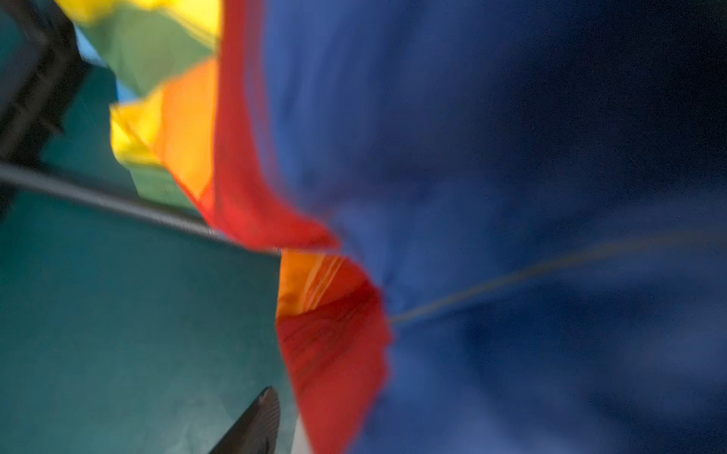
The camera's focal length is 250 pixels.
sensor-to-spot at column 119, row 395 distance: 158 mm
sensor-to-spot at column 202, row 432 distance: 167 mm
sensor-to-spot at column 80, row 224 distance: 169 mm
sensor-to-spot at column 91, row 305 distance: 163 mm
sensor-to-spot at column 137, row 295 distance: 171 mm
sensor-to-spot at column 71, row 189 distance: 165 mm
